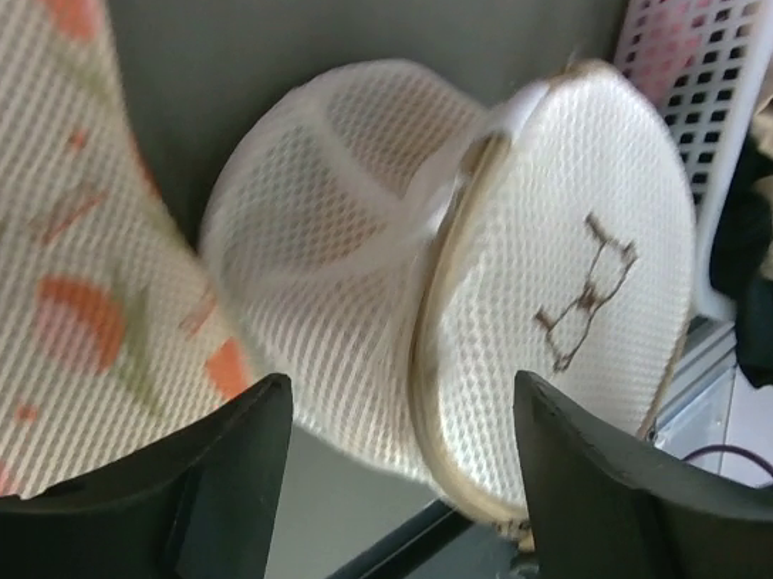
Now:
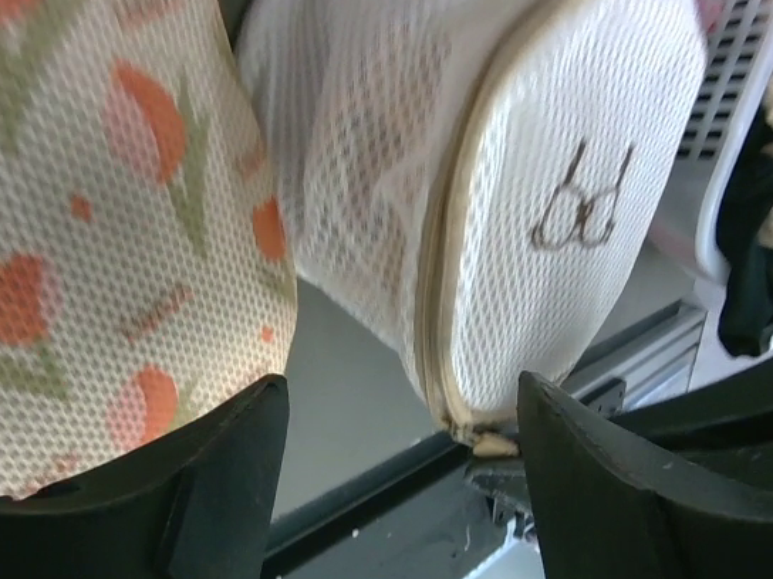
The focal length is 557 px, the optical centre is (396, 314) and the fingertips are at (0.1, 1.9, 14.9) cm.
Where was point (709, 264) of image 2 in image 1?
[708, 308]
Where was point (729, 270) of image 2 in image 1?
[735, 308]
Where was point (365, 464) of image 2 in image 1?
[378, 535]
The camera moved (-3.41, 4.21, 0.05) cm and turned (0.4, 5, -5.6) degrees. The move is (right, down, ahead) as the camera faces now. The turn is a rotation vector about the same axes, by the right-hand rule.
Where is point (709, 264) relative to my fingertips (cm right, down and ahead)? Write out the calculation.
Match in image 1: (708, 308)
Lens distortion: small
Without the rotation = (708, 308) rotated by (-0.4, -5, 5.6) degrees = (646, 339)
Shift in y = 339 - 264 = 75 px
Pixels from centre = 339 - 314 = 25 px
Depth = (focal length * move down - pixels from centre * move ahead) / shift = (557 * 4.21 - 25 * 0.05) / 75 = (2344.97 - 1.25) / 75 = 2343.72 / 75 = 31.2 cm
Right of the camera: about 17.7 cm
Down from the camera: about -2.8 cm
From the fingertips = (right, down, depth) - fingertips = (17.7, -2.8, 31.2) - (0.1, 1.9, 14.9) = (17.6, -4.7, 16.3) cm
Between the fingers? no
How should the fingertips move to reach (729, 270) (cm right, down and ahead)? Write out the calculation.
Match in image 1: (735, 308)
Lens distortion: small
Without the rotation = (735, 308) rotated by (-0.4, -5, 5.6) degrees = (671, 341)
Shift in y = 341 - 270 = 71 px
Pixels from centre = 341 - 314 = 27 px
Depth = (focal length * move down - pixels from centre * move ahead) / shift = (557 * 4.21 - 27 * 0.05) / 71 = (2344.97 - 1.35) / 71 = 2343.62 / 71 = 33.0 cm
Right of the camera: about 20.0 cm
Down from the camera: about -2.7 cm
From the fingertips = (right, down, depth) - fingertips = (20.0, -2.7, 33.0) - (0.1, 1.9, 14.9) = (19.9, -4.6, 18.1) cm
Between the fingers? no
